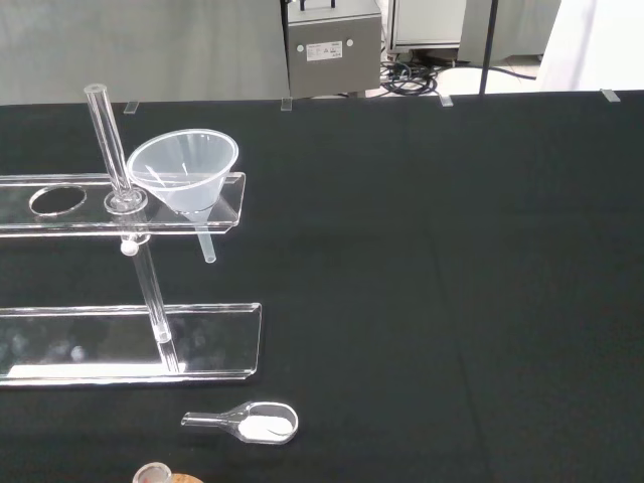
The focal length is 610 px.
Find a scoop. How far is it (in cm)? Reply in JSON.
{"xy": [263, 423], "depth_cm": 56.0}
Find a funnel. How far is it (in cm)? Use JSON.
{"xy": [182, 166], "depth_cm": 52.9}
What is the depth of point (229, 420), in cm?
56.0
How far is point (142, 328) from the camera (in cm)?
65.7
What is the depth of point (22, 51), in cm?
152.0
